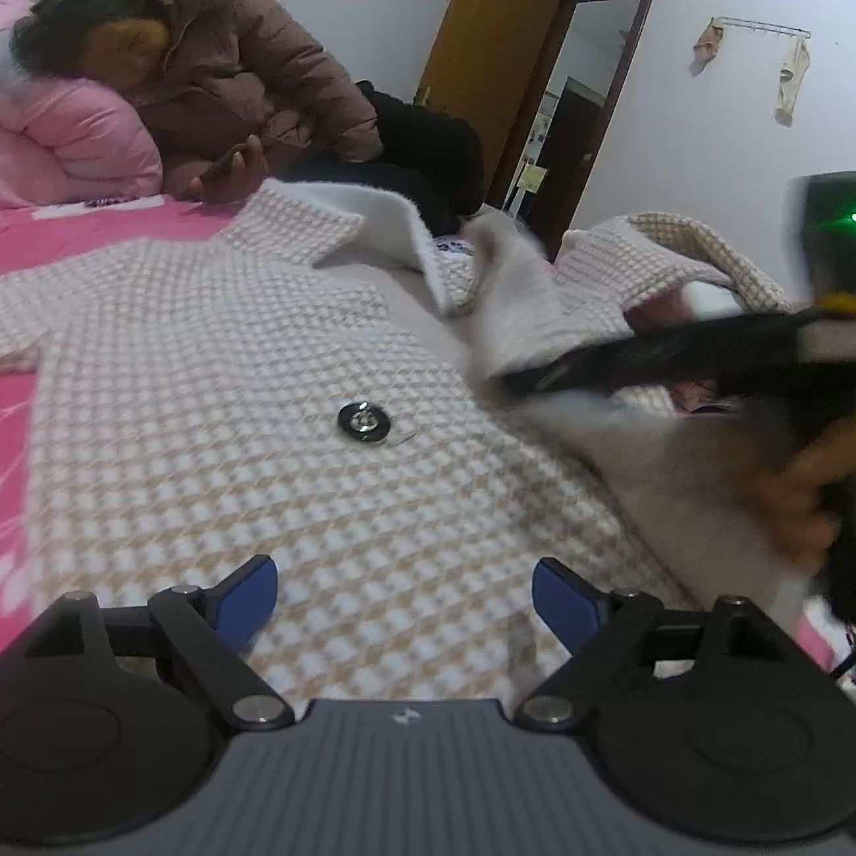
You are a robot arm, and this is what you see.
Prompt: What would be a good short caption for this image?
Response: Checked coat spread on a pink bed

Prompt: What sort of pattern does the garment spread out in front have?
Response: It has a small beige and white checked pattern.

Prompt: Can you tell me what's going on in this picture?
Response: A checked coat is laid out on a pink bed in front of a gripper, with a second black device reaching in from the right and a person in a puffy jacket holding a phone behind it.

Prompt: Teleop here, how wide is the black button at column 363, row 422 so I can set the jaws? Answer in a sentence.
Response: That'd be about 1.1 inches.

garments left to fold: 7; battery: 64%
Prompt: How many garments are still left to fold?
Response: There are 7 garments left to fold.

